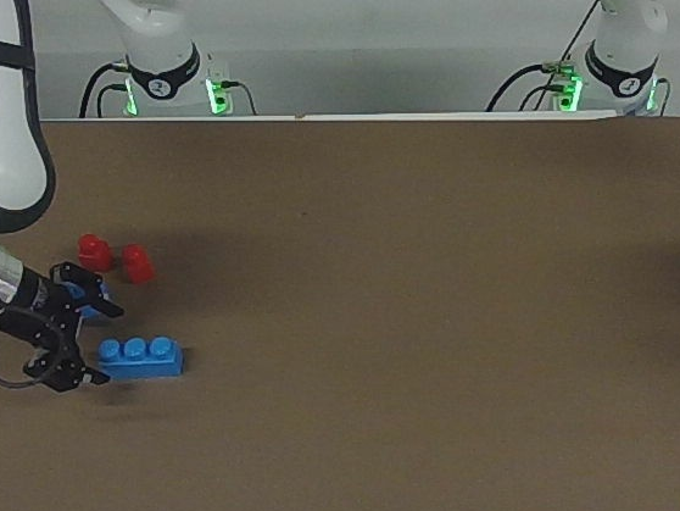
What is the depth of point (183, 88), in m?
1.308
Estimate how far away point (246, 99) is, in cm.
199.7
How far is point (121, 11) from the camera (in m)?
1.177
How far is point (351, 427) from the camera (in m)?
0.929
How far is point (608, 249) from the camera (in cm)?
109.9
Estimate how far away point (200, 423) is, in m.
0.928
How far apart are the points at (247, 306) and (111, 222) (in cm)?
26.1
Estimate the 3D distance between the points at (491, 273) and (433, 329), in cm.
12.8
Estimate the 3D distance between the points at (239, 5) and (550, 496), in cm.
137.9
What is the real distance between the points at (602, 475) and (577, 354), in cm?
16.4
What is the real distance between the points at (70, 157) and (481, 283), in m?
0.678
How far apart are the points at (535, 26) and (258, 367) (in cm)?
126.5
